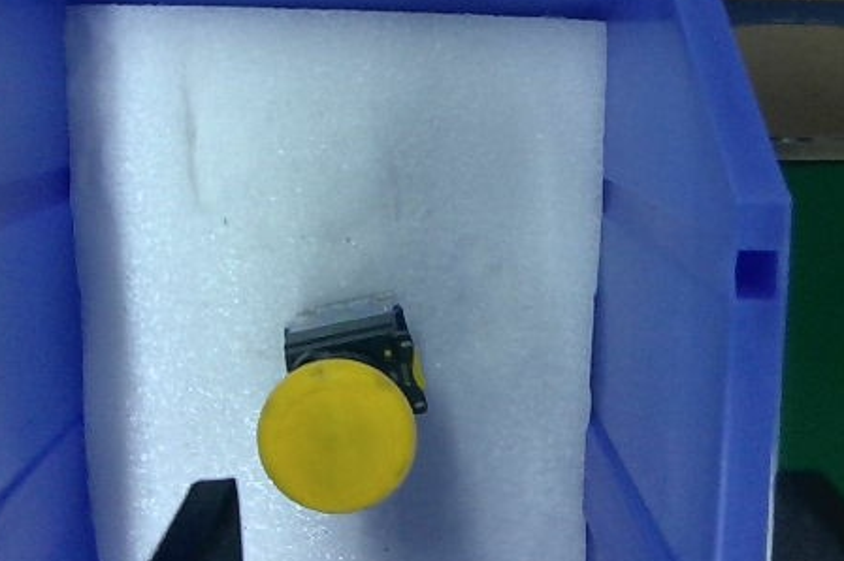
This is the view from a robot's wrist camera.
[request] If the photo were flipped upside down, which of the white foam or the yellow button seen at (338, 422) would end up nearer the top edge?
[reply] the yellow button
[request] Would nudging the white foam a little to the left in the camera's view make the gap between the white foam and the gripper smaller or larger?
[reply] larger
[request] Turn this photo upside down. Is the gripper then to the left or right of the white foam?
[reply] left
